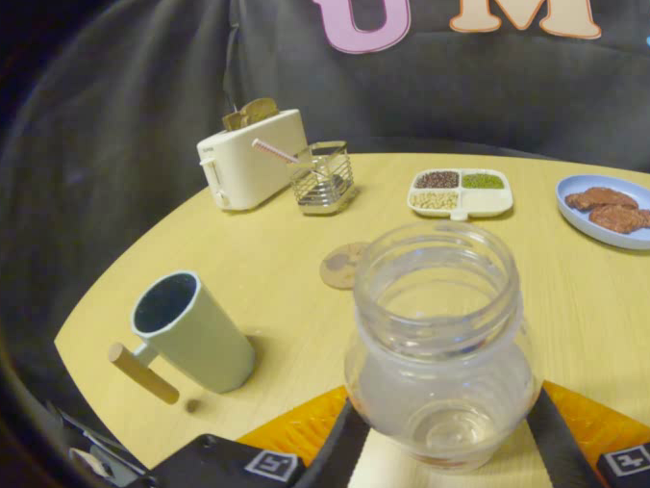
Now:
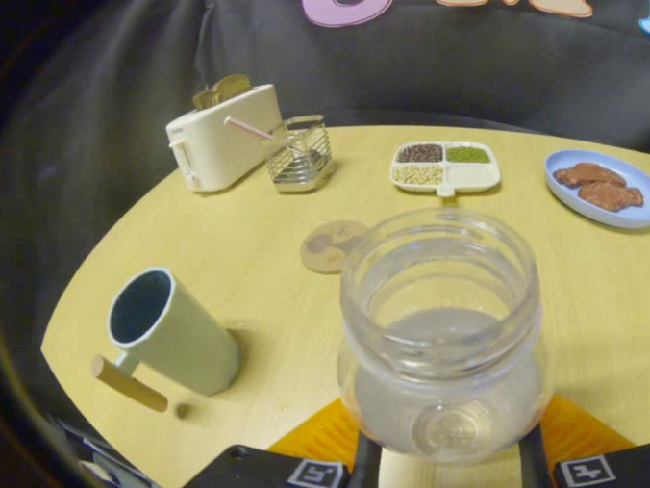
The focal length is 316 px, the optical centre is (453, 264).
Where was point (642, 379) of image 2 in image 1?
[645, 397]
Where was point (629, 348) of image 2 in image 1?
[633, 366]
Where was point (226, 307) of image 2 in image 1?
[246, 315]
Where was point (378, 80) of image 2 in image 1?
[400, 108]
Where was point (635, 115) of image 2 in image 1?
[647, 138]
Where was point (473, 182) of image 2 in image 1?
[486, 207]
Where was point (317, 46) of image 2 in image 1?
[341, 73]
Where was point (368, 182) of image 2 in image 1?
[387, 206]
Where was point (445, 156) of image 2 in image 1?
[461, 182]
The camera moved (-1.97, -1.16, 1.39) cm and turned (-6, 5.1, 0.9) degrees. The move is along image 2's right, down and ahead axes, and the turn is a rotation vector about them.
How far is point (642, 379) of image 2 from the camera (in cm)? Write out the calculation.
Match in image 1: (645, 397)
Lens distortion: too large to triangulate
Depth by eye ≈ 22.8 cm
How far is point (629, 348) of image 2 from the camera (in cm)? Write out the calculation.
Match in image 1: (633, 366)
Lens distortion: too large to triangulate
Depth by eye ≈ 25.1 cm
